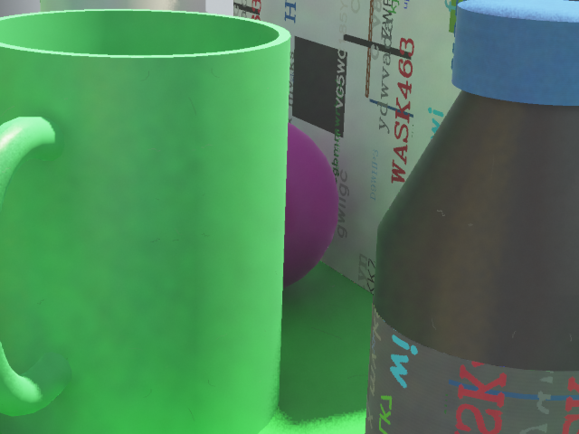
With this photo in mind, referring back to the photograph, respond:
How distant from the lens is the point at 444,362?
18.1 cm

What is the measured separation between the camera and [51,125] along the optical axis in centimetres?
26.2

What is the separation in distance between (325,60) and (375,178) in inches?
2.12

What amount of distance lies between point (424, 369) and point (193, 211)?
0.106 m

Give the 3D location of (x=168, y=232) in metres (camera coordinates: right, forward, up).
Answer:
(-0.030, 0.274, -0.004)

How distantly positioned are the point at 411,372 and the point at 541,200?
0.037m

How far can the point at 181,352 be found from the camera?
28.6cm

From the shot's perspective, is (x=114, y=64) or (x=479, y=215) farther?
(x=114, y=64)

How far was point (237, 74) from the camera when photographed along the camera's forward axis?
0.272 m

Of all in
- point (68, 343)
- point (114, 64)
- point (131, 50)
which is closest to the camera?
point (114, 64)

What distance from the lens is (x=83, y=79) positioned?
261mm

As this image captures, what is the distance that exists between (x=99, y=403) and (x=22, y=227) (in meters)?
0.050

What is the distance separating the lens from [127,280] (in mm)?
276

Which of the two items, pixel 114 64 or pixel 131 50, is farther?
pixel 131 50

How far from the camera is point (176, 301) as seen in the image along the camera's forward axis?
0.921 ft

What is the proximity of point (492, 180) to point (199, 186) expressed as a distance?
11.2 centimetres

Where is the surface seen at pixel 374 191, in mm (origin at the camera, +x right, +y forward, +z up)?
(31, 405, 9)

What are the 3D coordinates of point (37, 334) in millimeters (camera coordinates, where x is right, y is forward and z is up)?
(-65, 286, -30)

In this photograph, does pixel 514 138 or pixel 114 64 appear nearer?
pixel 514 138

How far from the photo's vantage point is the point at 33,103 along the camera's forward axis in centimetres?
26.7

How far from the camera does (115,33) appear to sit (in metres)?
0.337

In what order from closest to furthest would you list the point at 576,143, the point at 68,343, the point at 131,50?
the point at 576,143
the point at 68,343
the point at 131,50

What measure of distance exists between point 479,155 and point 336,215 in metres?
0.220
